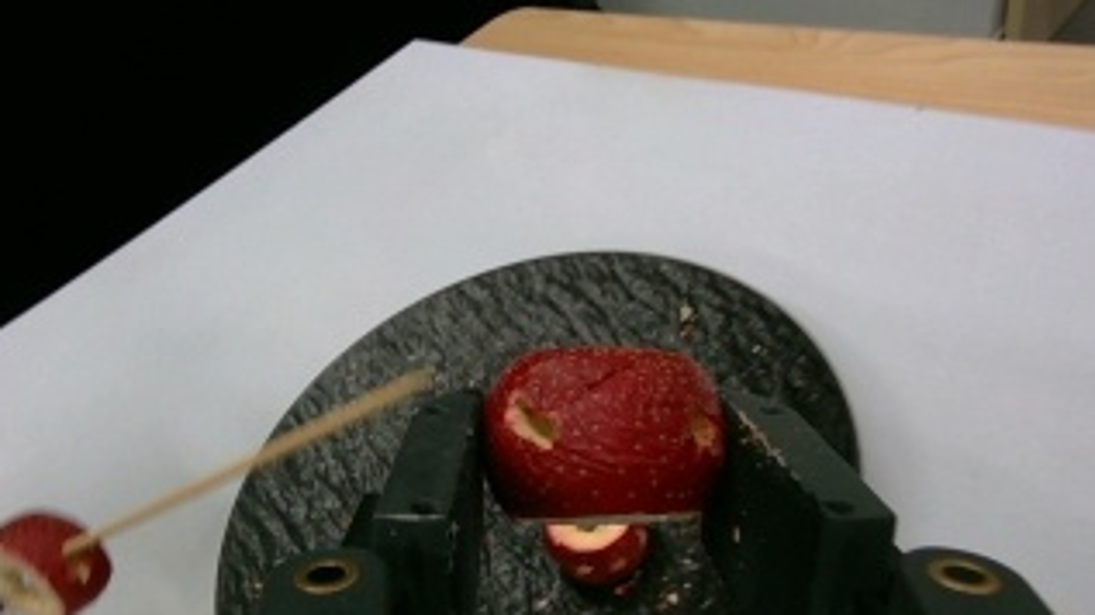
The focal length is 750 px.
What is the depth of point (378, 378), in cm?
30.3
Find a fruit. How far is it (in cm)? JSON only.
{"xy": [39, 582], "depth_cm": 18.2}
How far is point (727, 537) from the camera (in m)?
0.094
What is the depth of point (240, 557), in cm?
25.7
